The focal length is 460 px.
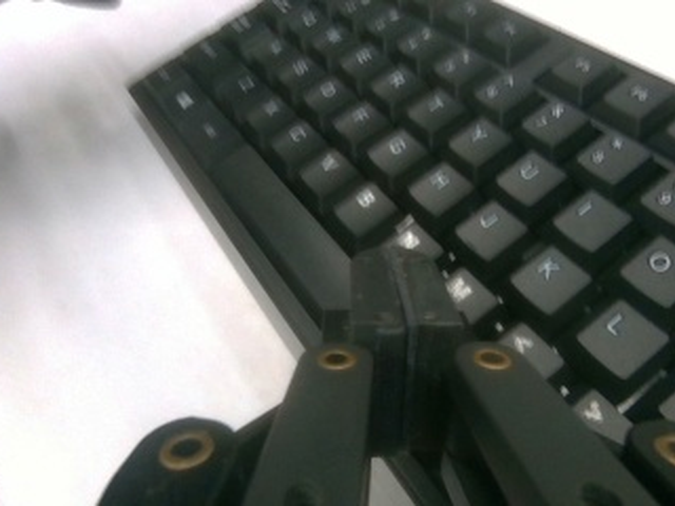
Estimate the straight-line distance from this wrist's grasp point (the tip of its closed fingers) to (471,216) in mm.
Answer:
29

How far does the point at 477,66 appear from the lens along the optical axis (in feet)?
0.478

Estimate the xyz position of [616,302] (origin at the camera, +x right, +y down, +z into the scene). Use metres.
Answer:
(0.061, 0.011, 0.099)

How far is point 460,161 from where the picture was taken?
0.130 meters

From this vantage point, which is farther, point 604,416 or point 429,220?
point 429,220

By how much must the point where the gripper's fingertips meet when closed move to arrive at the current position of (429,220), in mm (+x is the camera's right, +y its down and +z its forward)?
(13, -15, 11)

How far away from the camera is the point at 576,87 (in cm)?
13.2

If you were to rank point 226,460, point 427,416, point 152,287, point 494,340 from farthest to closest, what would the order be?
point 152,287 → point 494,340 → point 427,416 → point 226,460

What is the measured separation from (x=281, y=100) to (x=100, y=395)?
112 millimetres

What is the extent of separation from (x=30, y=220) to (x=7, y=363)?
0.063 meters

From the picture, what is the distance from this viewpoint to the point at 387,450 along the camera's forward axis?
0.078 m

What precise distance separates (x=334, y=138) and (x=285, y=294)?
2.18 inches

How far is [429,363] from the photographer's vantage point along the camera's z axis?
74 mm

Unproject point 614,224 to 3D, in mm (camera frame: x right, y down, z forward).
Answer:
(66, -7, 107)

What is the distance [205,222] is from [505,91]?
109mm

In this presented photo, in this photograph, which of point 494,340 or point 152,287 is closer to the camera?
point 494,340

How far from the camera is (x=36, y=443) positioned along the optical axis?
0.136 metres

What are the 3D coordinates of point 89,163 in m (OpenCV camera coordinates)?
(-0.107, -0.039, 0.199)

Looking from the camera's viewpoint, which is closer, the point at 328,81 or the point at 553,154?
the point at 553,154

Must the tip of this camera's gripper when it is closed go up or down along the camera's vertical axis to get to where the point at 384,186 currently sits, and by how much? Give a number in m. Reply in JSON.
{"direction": "up", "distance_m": 0.026}

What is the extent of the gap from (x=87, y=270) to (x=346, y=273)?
103 millimetres

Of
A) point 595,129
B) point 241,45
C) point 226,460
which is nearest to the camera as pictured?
point 226,460

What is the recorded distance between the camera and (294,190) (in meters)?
0.147

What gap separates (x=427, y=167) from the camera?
0.435 ft

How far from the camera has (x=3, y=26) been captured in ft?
0.946

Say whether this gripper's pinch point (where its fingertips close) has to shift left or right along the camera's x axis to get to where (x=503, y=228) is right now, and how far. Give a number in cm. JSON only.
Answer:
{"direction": "right", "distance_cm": 3.0}

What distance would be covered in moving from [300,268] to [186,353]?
0.047m
